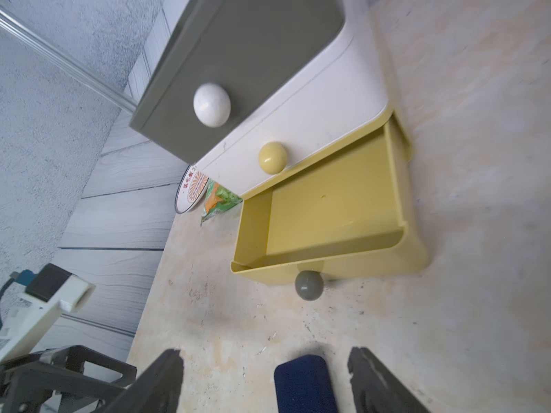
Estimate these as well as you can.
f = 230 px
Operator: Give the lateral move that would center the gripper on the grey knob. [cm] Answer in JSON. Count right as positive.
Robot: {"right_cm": 4}
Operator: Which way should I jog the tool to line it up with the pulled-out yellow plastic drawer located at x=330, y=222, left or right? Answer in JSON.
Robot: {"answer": "right"}
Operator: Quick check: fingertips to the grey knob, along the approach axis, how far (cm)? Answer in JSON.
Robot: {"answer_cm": 11}
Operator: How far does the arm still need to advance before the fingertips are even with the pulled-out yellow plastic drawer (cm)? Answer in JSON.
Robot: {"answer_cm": 18}
